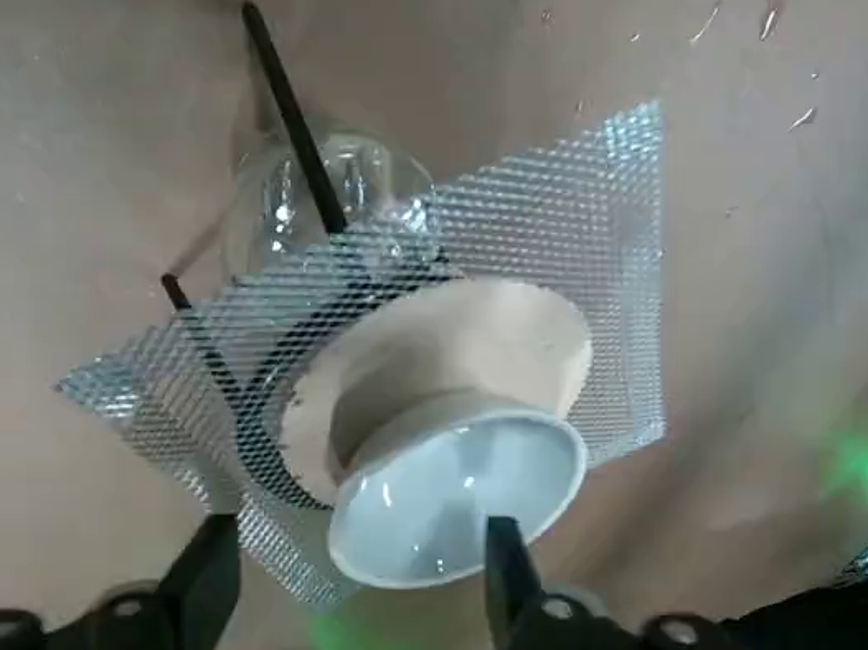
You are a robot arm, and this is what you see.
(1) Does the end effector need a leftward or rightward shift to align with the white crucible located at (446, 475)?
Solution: right
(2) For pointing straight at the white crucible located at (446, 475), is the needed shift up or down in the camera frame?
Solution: up
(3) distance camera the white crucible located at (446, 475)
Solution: 15.2 cm
